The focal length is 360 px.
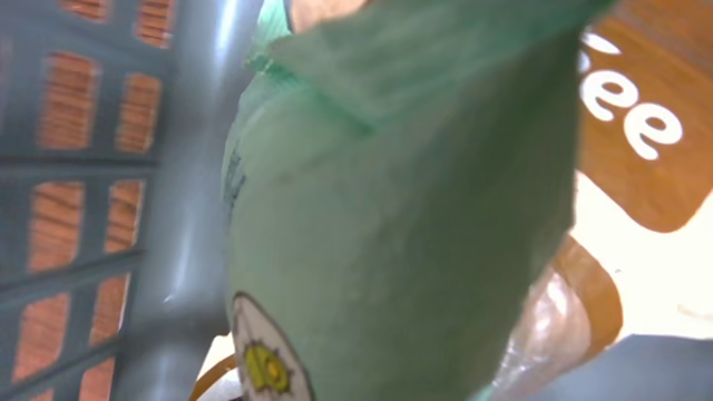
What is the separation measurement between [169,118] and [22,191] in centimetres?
5.2

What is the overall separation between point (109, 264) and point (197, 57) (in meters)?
0.083

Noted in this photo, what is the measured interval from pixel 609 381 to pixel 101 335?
19.1cm

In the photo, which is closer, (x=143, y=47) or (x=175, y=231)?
(x=143, y=47)

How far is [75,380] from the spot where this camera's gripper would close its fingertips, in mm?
115

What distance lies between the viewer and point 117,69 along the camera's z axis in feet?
0.372

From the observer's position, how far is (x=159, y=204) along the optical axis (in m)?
0.142

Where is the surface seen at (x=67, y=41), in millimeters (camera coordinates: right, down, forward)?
(-79, -43, 97)

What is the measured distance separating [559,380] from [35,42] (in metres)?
0.196

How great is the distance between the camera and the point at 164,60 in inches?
5.02

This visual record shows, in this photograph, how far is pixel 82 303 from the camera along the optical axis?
126 mm

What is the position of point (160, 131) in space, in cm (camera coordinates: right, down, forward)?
(-7.3, -2.6, 13.4)

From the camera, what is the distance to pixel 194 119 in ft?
0.462

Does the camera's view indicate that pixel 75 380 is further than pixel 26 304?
Yes

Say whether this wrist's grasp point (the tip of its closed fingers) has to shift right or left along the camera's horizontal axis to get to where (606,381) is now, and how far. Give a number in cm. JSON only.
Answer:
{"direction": "right", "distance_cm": 9.3}

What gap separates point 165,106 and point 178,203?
0.126 ft

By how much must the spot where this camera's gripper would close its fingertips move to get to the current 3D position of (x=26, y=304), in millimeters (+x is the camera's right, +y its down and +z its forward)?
(-98, -3, 12)

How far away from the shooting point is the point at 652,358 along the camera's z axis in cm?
12.6

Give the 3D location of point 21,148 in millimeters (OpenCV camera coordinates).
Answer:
(-89, -14, 94)

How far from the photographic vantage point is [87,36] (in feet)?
0.333

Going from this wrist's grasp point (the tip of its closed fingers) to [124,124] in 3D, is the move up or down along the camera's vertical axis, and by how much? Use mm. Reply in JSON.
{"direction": "up", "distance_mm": 60}

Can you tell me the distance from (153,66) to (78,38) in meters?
0.026

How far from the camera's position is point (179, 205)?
0.147 metres

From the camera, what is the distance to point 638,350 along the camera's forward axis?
12.8 centimetres
